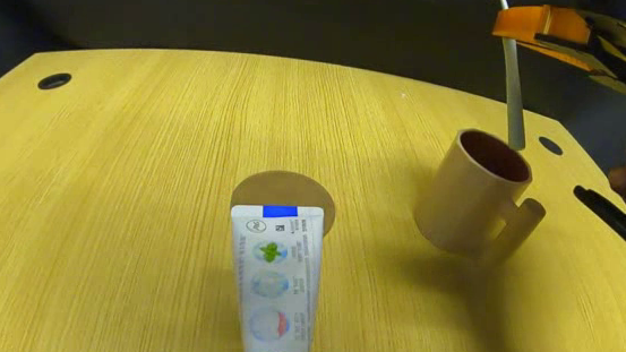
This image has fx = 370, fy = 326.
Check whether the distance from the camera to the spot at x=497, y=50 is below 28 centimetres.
no
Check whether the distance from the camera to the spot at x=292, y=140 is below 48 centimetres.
yes
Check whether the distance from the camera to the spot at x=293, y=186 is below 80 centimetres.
yes
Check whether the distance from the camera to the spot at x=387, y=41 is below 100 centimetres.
yes
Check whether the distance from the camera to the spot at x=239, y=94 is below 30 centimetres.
no
